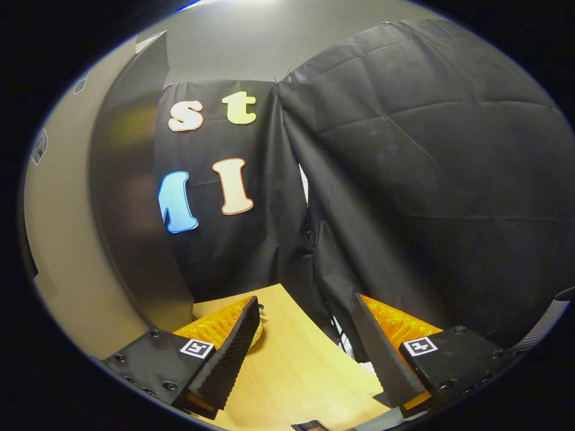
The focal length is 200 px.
The estimated depth of the point at <445, 314> from the camera is 0.391 m.
A string stretched from the point at <284, 96> to the point at <445, 314> would measure 1.387 m.
Measured from the camera, the farther of the point at <318, 273> and the point at <373, 221> is the point at <318, 273>.
For the point at <284, 96> versus the point at <460, 270>, the deeper object is the point at <284, 96>.
Relative to the camera, the point at <180, 159> sits at a depth of 0.740 m.
The point at <390, 214> is at a depth of 0.562 m.
Taking depth into account, the point at <373, 221> and the point at <460, 270> are 0.364 m apart.
